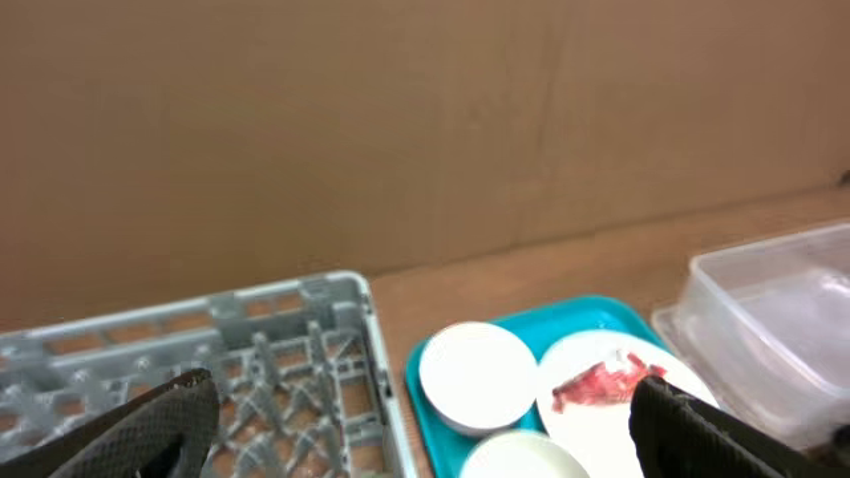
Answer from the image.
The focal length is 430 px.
(1) Is nudging the wrapper to the right in the camera frame the way to close the gap between it and the gripper?
a: yes
b: no
Solution: b
(2) Suppose another picture is butted against this photo's right edge. Is the wrapper nearer that shared border than the opposite edge?
a: yes
b: no
Solution: a
